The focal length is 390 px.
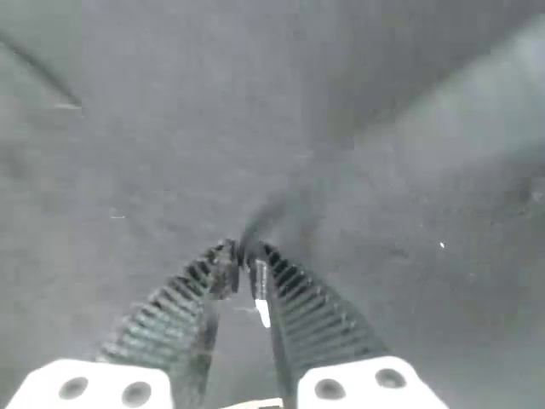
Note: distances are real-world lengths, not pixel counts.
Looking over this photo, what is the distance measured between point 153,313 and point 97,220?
0.344 feet

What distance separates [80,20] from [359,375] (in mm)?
154

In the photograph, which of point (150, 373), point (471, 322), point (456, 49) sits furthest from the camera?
point (471, 322)

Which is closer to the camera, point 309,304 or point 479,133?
point 309,304

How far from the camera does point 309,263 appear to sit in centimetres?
18.7

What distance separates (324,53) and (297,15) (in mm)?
17

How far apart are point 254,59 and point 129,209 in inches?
3.47

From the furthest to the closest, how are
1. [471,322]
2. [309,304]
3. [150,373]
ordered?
[471,322]
[309,304]
[150,373]

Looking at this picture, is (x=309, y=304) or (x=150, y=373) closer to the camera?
(x=150, y=373)

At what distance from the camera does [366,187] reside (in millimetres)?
171

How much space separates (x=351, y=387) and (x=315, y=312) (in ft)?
0.080

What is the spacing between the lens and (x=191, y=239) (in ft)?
0.605

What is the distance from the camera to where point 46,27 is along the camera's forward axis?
15.0 centimetres

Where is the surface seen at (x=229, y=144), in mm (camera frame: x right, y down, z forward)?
(-16, -23, 165)

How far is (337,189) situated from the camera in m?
0.172

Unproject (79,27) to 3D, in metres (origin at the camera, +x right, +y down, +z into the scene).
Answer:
(-0.073, -0.066, 0.150)

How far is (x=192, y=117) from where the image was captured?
0.530 feet

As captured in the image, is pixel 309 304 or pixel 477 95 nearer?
pixel 309 304

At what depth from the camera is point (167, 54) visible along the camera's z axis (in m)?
0.152

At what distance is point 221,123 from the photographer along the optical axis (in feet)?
0.532

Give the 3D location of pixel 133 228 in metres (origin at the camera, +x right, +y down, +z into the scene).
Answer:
(-0.064, 0.014, 0.183)

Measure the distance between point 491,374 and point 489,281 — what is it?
0.199ft

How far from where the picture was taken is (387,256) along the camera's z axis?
184mm
